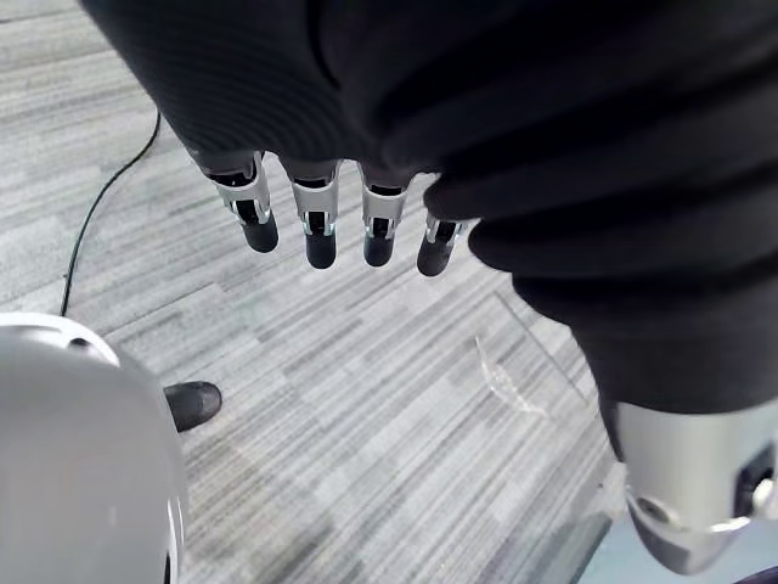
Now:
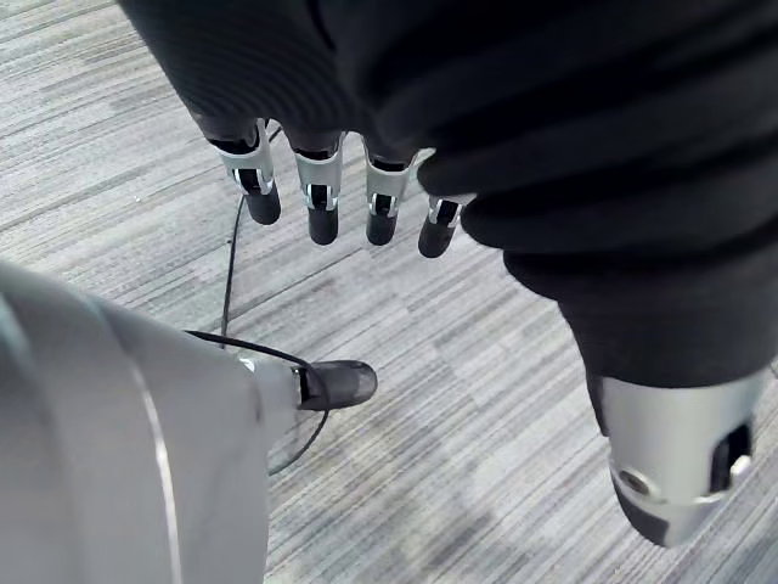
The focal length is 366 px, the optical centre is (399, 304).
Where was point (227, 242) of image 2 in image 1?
[63, 276]
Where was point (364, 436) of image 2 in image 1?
[207, 466]
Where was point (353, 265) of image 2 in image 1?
[202, 299]
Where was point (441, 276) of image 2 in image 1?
[292, 308]
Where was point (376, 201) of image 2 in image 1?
moved
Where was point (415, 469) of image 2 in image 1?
[259, 493]
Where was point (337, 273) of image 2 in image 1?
[185, 306]
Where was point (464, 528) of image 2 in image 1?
[306, 544]
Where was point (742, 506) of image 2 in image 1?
[547, 496]
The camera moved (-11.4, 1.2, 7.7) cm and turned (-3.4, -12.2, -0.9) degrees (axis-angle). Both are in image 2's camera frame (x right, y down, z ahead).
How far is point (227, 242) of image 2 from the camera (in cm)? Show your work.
Same point in image 1: (63, 276)
Lens distortion: small
Corrected for the turn = (63, 276) rotated by (3.4, 12.2, 0.9) degrees = (184, 256)
Disparity in x = 184 - 227 = -43 px
Pixels from centre = 184 - 399 = -215 px
Depth = (focal length * move right - pixels from centre * move ahead) / disparity = (366 * (-11.4) - (-215) * 7.7) / (-43) = (-4172.4 - (-1655.5)) / (-43) = -2516.9 / (-43) = 58.5 cm
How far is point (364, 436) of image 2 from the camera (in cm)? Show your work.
Same point in image 1: (207, 466)
Lens distortion: small
Corrected for the turn = (207, 466) rotated by (3.4, 12.2, 0.9) degrees = (299, 427)
Disparity in x = 299 - 364 = -65 px
Pixels from centre = 299 - 399 = -100 px
Depth = (focal length * move right - pixels from centre * move ahead) / disparity = (366 * (-11.4) - (-100) * 7.7) / (-65) = (-4172.4 - (-770)) / (-65) = -3402.4 / (-65) = 52.3 cm
